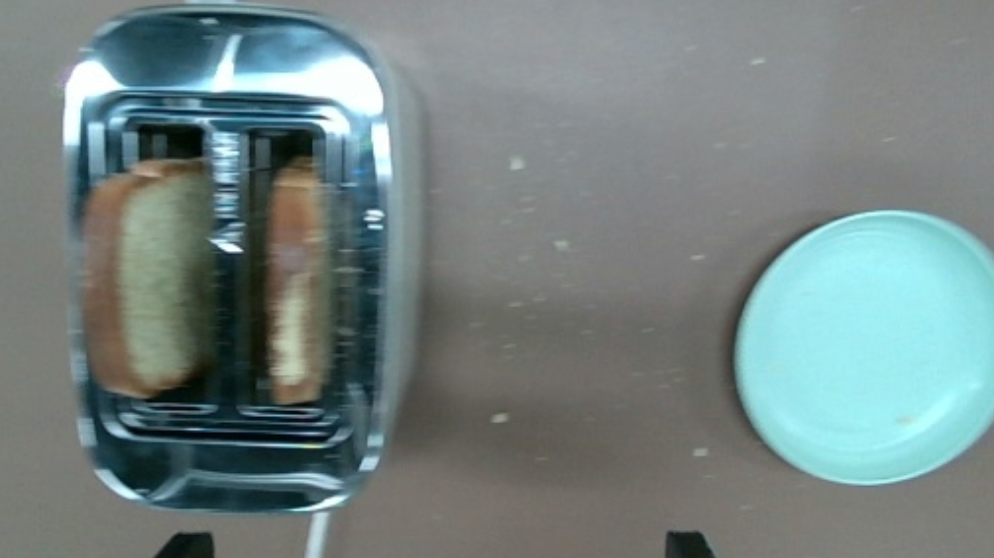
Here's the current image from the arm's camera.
Prompt: What length does the slice near (x=146, y=217) have?
Response: 10.5 cm

Prompt: If you measured from the camera, would the slice near (x=146, y=217) or the plate be closer?
Response: the slice

